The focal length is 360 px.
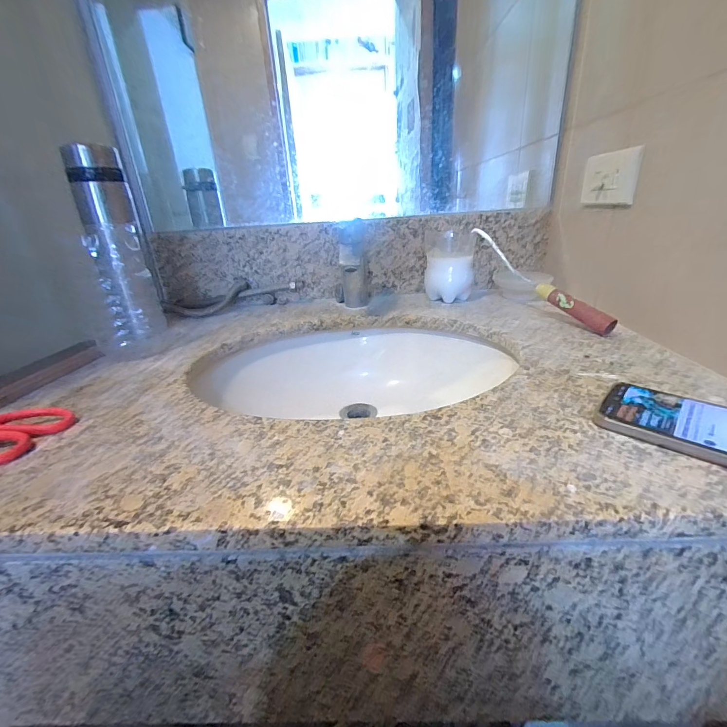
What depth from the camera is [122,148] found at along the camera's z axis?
685 millimetres

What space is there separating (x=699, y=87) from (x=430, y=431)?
0.464 metres

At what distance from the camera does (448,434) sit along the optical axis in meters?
0.307

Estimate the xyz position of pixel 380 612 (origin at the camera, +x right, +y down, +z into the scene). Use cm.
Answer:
(1.2, 18.6, 26.6)

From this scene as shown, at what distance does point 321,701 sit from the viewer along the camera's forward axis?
31.9cm

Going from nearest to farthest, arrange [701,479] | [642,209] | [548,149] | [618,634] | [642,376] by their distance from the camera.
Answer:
[701,479] → [618,634] → [642,376] → [642,209] → [548,149]

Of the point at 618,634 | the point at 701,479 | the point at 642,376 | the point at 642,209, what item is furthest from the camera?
the point at 642,209

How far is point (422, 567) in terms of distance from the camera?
24.3 cm

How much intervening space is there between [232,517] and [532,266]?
727 millimetres

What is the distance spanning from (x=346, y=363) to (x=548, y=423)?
380 millimetres

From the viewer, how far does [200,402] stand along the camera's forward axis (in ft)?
1.287

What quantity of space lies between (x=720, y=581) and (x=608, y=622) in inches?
3.08

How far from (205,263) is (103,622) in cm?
64.1

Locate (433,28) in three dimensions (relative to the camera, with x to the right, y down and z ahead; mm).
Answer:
(253, -1214, 1294)

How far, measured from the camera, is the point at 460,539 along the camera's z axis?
228 millimetres

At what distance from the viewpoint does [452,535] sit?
22.7cm

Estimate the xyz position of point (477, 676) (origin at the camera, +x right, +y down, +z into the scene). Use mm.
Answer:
(95, 260, 298)

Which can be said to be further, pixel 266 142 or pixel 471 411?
pixel 266 142

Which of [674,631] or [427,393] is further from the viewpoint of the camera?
[427,393]

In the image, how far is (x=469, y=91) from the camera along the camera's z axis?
1.322 m

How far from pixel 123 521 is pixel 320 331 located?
44.4 centimetres

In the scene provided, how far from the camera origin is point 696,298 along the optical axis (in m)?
0.399
